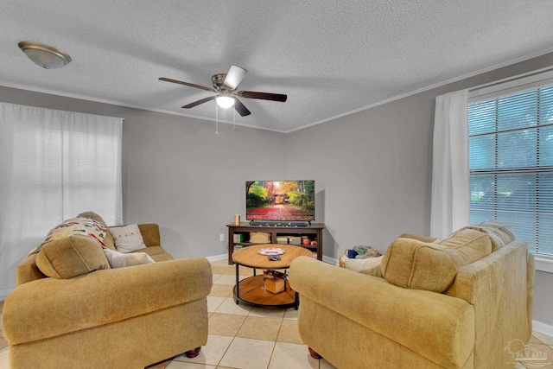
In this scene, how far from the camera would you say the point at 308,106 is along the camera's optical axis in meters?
3.42

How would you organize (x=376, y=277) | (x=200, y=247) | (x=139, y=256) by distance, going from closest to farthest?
(x=376, y=277) → (x=139, y=256) → (x=200, y=247)

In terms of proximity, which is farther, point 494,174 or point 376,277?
point 494,174

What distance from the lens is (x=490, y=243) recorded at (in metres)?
1.37

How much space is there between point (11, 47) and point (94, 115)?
3.78 ft

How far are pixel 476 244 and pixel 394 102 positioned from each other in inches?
89.8

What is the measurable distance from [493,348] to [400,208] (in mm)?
1919

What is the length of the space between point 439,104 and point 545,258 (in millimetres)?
1685

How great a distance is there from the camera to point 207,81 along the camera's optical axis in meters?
2.60

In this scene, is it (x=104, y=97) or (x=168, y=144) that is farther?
(x=168, y=144)

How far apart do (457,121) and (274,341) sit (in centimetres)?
274

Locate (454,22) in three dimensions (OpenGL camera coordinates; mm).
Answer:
(1258, 1145, -1667)

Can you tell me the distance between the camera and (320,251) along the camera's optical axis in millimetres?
3598

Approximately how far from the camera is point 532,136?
2.09 metres

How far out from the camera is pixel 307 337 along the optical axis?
1641mm

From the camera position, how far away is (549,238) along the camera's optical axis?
6.64 ft

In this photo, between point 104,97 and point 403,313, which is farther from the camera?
point 104,97

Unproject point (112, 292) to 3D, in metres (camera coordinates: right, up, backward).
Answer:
(-0.94, -0.62, -1.35)

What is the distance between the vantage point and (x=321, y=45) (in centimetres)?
193

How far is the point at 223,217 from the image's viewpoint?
411 cm

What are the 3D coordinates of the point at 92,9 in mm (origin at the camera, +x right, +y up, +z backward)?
(-1223, 1157, -1560)

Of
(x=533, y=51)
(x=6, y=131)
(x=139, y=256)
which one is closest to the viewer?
(x=139, y=256)

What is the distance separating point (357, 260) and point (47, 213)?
3.55m
